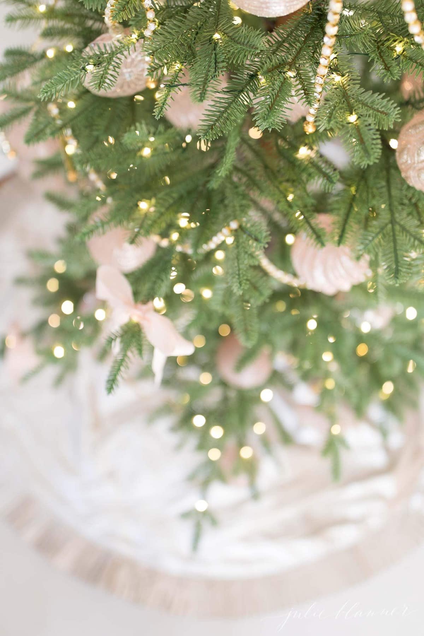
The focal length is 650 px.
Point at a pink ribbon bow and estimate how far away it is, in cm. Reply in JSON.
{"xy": [143, 316], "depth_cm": 73.5}
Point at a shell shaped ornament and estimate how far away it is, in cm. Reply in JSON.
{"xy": [327, 265], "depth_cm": 74.5}
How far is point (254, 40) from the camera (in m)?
0.622
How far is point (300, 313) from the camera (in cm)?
96.6
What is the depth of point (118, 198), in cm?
75.6
